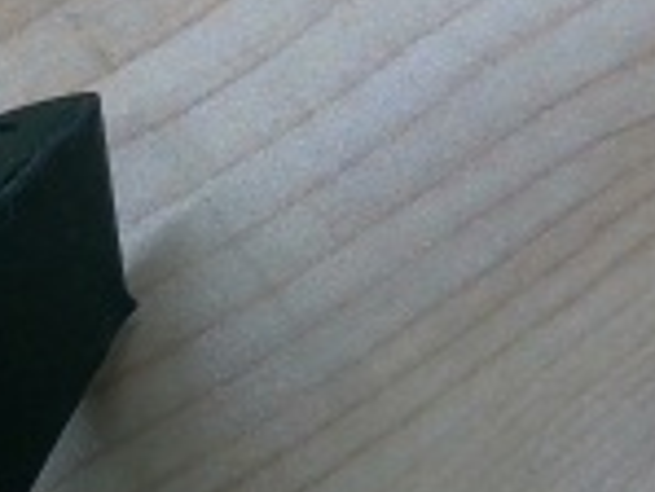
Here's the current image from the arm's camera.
**Report the depth value at the spot at pixel (512, 344). Roughly is fine. Spell it out.**
Ten centimetres

**the depth at the spot at pixel (393, 177)? Roughly is fine. Spell it out.**
Eleven centimetres

**The spot at pixel (635, 454) is how far from the camera? Roughly is fine. Spell it out.**
Ten centimetres

**Distance of the spot at pixel (639, 107) from the lens? Roughly is fine. Spell it out.**
Eleven centimetres

**So how far away from us is the spot at pixel (204, 454) in this picture? Roughly is fine. Spell it out.**
Ten centimetres

**Estimate how far from the lens the spot at pixel (340, 274) is. Roughly is fine. Spell it out.**
Eleven centimetres

**How far does the spot at pixel (116, 270) lie from the point of view of this shot? Roughly is fine. Spell it out.**
Ten centimetres

